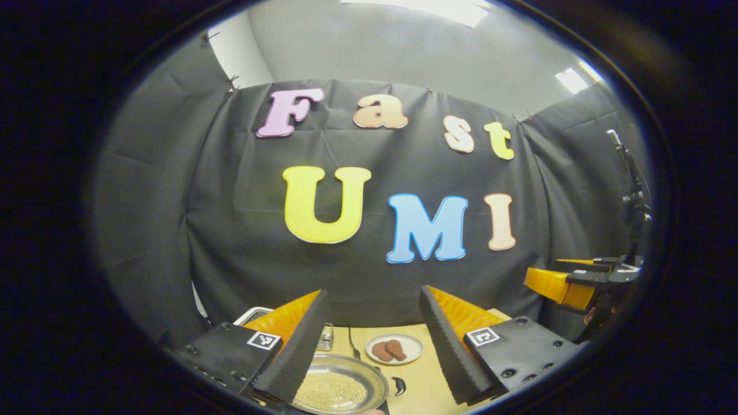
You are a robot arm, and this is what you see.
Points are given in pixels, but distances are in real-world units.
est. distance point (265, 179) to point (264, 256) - 32.7cm.
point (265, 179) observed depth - 61.7cm.
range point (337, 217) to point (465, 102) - 102.6cm.
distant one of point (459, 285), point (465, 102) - Point (465, 102).
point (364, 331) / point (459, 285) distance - 46.0cm.
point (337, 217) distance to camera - 64.6cm.
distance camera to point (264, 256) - 60.5cm.
